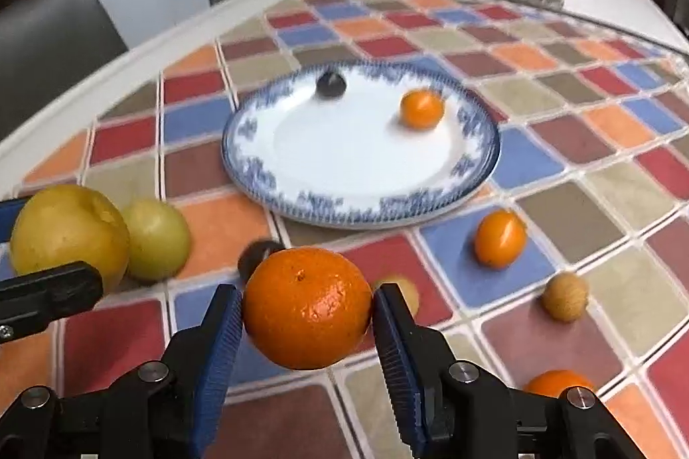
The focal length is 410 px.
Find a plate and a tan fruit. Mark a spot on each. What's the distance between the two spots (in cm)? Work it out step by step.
Plate: pixel (335, 163), depth ~ 29.7 cm
Tan fruit: pixel (66, 223), depth ~ 11.8 cm
Offset in the image plane ~ 10.4 cm
Depth offset = 29.7 - 11.8 = 17.9 cm
Distance = sqrt(offset in the image plane**2 + depth offset**2) = sqrt(10.4**2 + 17.9**2) = 20.7 cm
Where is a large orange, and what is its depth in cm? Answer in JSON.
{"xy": [553, 382], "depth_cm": 13.6}
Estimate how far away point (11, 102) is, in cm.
67.2
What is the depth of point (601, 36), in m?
0.483
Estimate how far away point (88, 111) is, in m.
0.411
